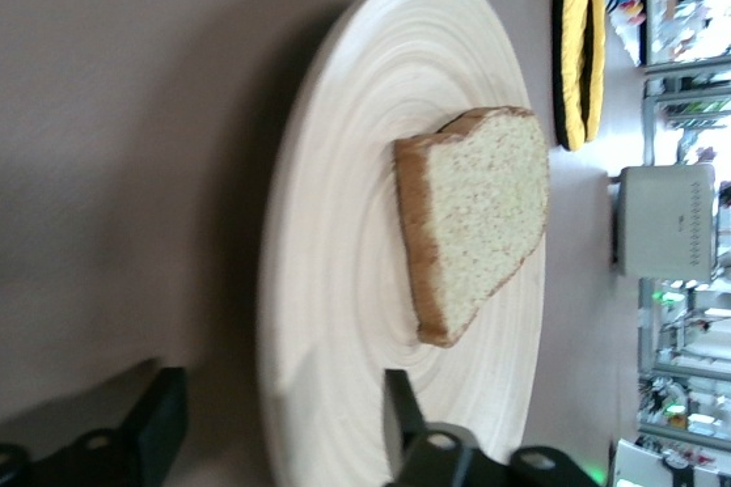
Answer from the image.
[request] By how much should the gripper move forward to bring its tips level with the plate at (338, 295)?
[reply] 2.1 inches
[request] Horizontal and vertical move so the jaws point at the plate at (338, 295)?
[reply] right: 0.8 inches and up: 1.0 inches
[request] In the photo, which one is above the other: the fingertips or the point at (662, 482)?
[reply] the fingertips
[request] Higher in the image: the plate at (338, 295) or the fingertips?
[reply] the plate at (338, 295)
